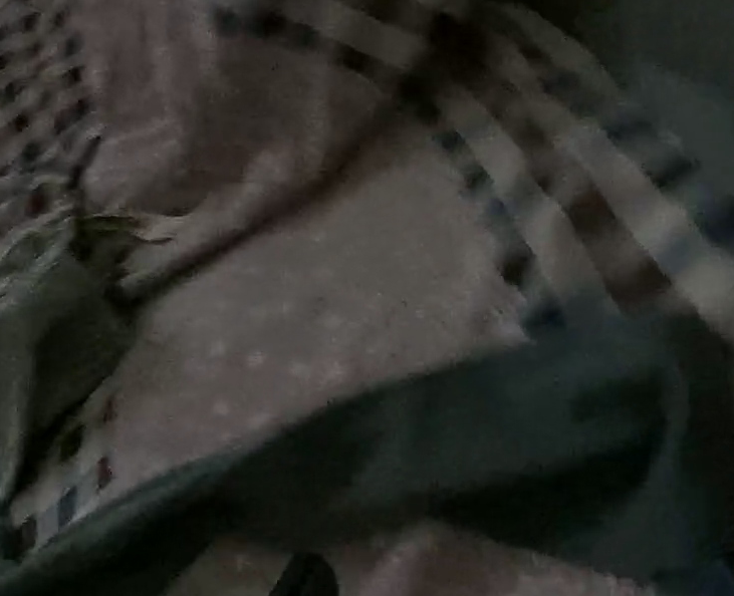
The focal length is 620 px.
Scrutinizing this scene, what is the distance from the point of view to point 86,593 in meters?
0.28

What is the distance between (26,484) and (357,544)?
30.0cm

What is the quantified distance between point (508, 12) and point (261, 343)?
0.33 m

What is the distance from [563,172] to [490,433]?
0.18 m

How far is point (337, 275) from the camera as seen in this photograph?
35.9cm

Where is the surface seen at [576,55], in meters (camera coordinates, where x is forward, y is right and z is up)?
(0.400, 0.137, 0.177)

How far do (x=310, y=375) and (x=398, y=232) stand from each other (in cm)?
10.3

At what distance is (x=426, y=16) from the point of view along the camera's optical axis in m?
0.41

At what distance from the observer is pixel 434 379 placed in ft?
0.75

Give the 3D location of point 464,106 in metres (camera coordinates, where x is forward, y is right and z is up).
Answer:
(0.435, 0.065, 0.140)

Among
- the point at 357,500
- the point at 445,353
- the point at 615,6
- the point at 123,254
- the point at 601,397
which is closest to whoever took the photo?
the point at 601,397

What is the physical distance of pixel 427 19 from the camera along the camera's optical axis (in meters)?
0.41

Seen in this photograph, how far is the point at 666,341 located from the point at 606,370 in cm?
2.3

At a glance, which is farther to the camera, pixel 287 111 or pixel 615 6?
pixel 287 111

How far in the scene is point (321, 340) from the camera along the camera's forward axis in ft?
1.06

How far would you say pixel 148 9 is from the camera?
1.763 feet

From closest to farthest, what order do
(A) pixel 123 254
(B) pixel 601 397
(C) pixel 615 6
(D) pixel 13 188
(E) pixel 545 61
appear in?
(B) pixel 601 397
(C) pixel 615 6
(E) pixel 545 61
(A) pixel 123 254
(D) pixel 13 188

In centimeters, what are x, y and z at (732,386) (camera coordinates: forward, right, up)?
(18.8, 12.7, -2.9)

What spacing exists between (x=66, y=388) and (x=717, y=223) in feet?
1.33

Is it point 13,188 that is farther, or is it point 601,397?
point 13,188

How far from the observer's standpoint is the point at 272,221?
0.44m

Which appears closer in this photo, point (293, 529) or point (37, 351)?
point (293, 529)

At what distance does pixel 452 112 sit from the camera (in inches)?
17.19
